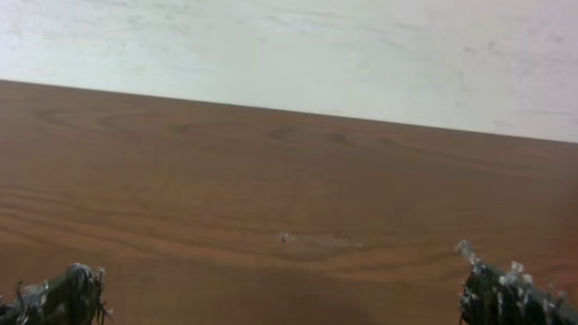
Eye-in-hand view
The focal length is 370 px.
Can you tell how far the spot at [133, 201] is from the camera? Roughly is fine. -> About 37 cm
distance from camera to the spot at [355, 68]? Roughly is fine. -> About 59 cm
Give me the range from the camera to the spot at [64, 22]. Roughly is fine. -> About 55 cm
Who's farther from the camera here, the spot at [9, 74] or the spot at [295, 214]? -> The spot at [9, 74]
